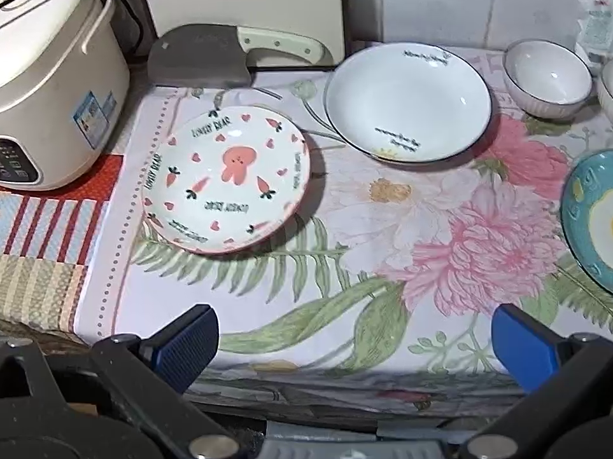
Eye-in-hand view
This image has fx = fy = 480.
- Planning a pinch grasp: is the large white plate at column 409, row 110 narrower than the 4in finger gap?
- no
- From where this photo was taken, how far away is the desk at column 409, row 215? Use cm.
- 51.5cm
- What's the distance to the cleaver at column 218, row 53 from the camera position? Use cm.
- 60.0cm
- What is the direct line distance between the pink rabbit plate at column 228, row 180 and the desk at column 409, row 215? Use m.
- 0.214m
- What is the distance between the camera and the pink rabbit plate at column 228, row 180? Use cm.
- 54.8cm
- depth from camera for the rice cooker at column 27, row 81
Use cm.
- 41.4cm
